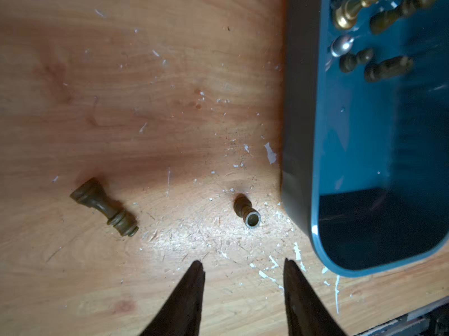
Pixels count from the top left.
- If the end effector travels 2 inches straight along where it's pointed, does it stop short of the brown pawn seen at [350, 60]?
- yes
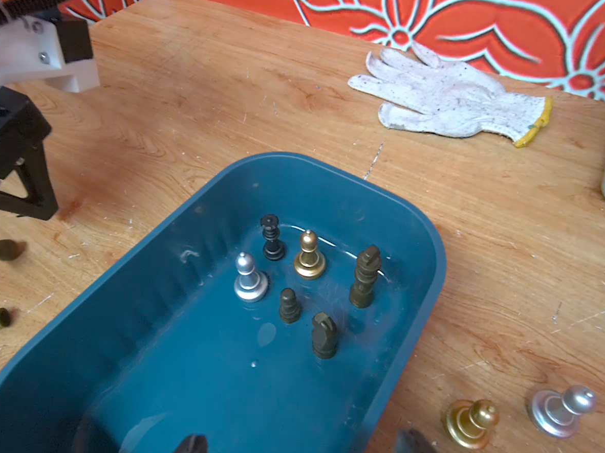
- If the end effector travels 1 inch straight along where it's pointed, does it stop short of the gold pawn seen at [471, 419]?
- yes
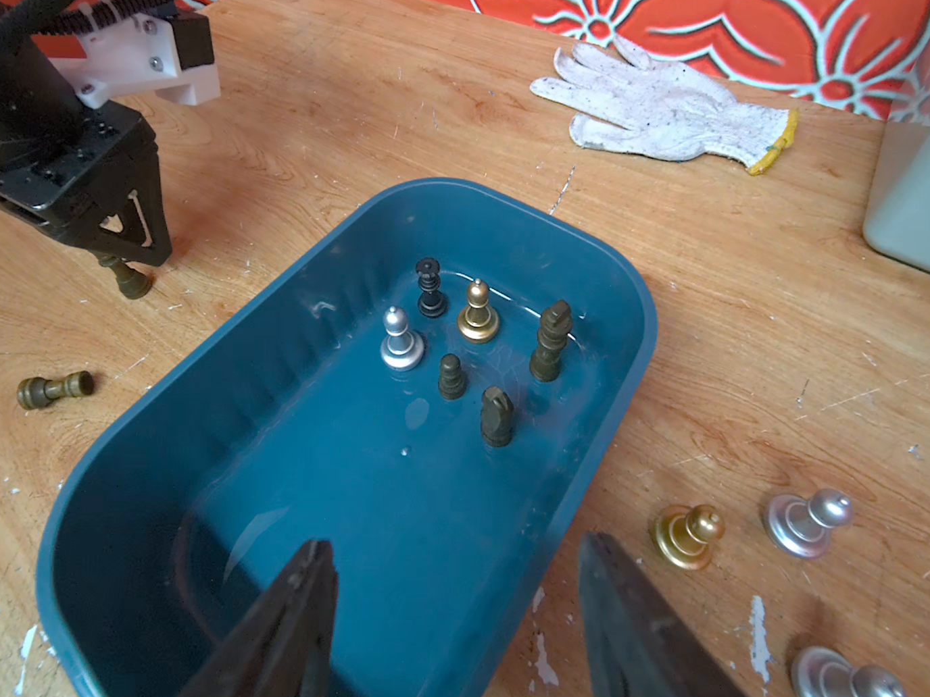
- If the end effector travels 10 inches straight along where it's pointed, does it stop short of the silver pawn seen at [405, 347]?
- no
